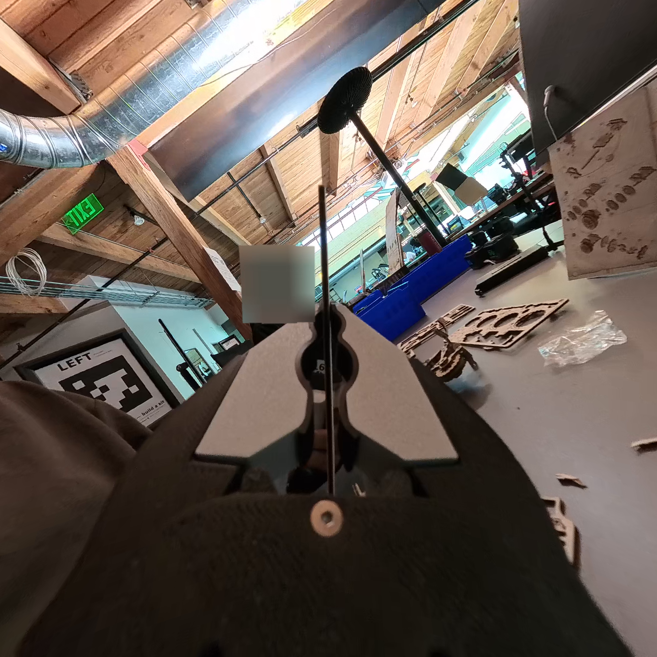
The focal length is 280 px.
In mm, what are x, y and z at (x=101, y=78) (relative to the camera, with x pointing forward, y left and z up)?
(2028, 1673, 1837)

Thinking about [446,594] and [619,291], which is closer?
[446,594]

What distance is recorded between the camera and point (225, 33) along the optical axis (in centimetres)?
171.2

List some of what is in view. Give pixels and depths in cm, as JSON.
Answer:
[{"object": "leaning wooden sheet", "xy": [611, 199], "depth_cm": 28.7}, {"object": "plastic bag", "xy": [583, 337], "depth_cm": 24.3}, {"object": "grey table", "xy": [533, 409], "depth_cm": 21.4}, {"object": "half-built wooden model", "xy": [448, 359], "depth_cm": 29.6}, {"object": "blue bin", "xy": [401, 306], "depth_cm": 73.4}]

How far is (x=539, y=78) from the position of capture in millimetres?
369

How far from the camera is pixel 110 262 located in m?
4.017

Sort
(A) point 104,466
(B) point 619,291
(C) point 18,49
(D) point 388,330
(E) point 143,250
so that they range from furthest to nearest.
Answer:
(E) point 143,250 → (C) point 18,49 → (D) point 388,330 → (A) point 104,466 → (B) point 619,291

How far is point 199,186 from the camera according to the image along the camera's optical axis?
2.335m

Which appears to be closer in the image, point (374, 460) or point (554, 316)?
point (374, 460)

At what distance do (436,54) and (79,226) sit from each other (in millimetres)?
6028

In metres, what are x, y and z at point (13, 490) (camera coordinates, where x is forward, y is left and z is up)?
(0.229, 0.262, -0.135)

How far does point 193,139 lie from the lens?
2.295m

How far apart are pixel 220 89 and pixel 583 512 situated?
3.032 m

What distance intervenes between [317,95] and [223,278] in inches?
68.64

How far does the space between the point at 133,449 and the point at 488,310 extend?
0.547 m

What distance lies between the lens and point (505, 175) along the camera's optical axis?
487.7cm

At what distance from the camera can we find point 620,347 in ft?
0.687

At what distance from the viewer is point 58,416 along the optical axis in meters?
0.308
